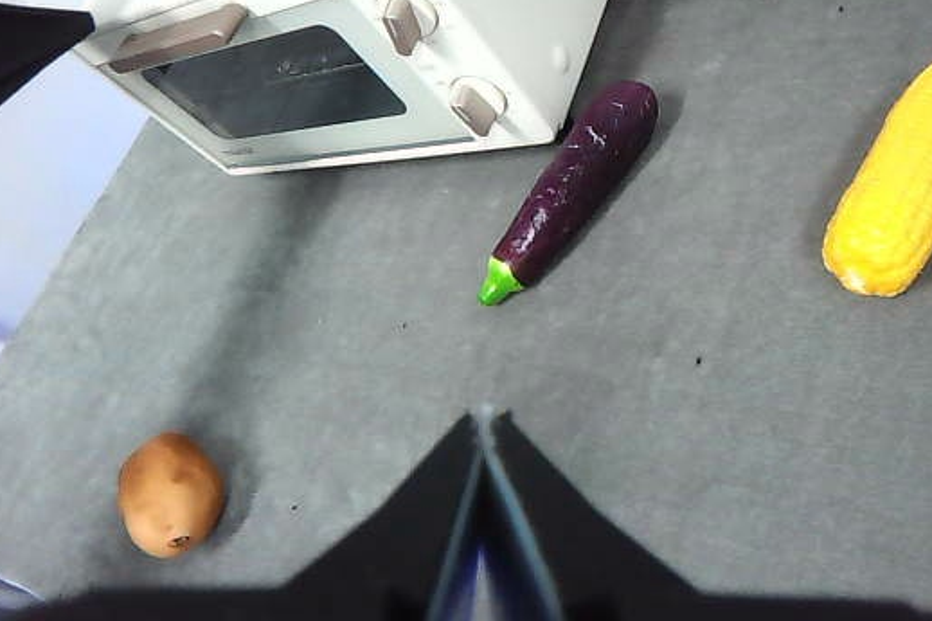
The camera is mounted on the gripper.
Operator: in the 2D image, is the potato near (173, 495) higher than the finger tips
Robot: no
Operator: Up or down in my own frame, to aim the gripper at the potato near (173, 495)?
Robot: down
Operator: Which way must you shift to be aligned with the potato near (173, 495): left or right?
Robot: left
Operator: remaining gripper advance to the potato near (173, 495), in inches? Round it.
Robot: 12 in
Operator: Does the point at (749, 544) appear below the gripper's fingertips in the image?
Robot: yes
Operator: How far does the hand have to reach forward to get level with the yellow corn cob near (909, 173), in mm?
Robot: 242 mm
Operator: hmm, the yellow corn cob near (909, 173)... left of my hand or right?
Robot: right
